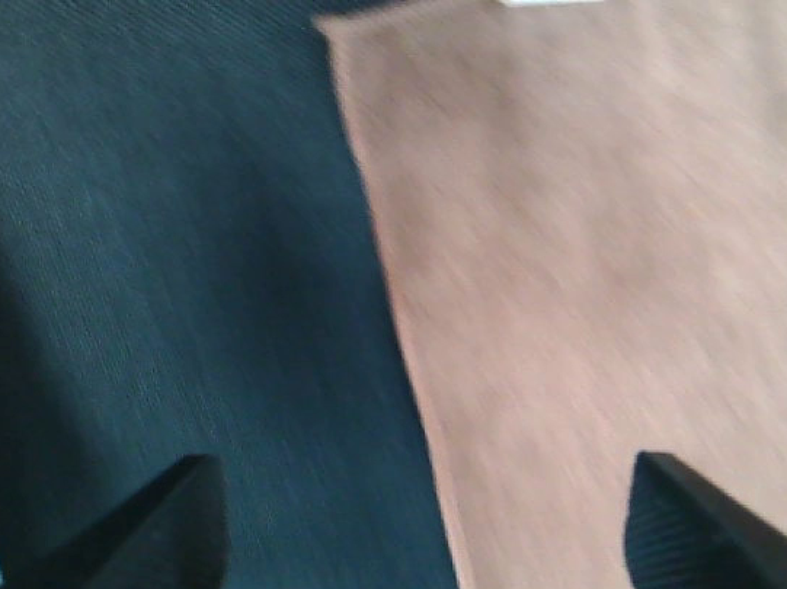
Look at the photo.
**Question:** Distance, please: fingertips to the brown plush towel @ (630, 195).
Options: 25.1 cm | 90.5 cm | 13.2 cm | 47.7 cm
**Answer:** 13.2 cm

